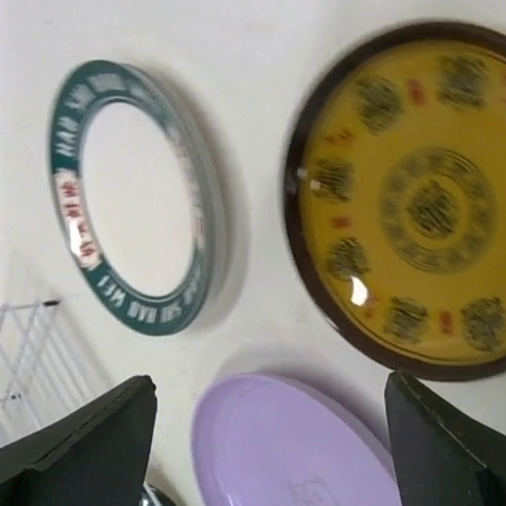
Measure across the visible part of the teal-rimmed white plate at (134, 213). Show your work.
Actual size: about 17.4 cm
Opposite edges: (95, 61), (179, 330)
Size in the image = sqrt((179 - 95)^2 + (330 - 61)^2) = 282 px
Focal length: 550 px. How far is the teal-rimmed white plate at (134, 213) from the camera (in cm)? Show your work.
Distance = focal length * actual size / size in the image = 550 * 17.4 / 282 = 33.9 cm
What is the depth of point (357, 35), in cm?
24.0
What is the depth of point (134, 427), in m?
0.128
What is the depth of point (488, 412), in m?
0.257
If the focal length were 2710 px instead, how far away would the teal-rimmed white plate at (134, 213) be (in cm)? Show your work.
Distance = focal length * actual size / size in the image = 2710 * 17.4 / 282 = 167.2 cm
